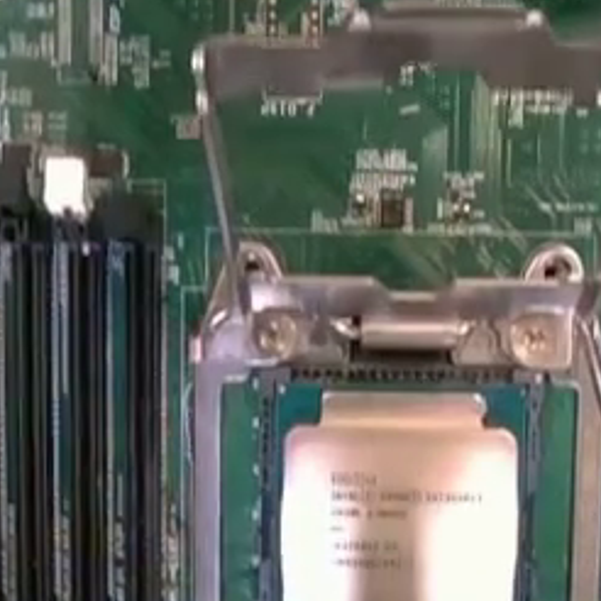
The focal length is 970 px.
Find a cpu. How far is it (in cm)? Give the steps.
Location: (399, 531)
Edges: (279, 527), (519, 527)
Size in pixels = 519 - 279 = 240 px
Actual size ≈ 4.3 cm
Distance = focal length · actual size / size in pixels = 970 · 4.3 / 240 = 17.4 cm
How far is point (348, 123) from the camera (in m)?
0.176
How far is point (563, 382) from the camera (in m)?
0.175
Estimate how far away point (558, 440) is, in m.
0.176
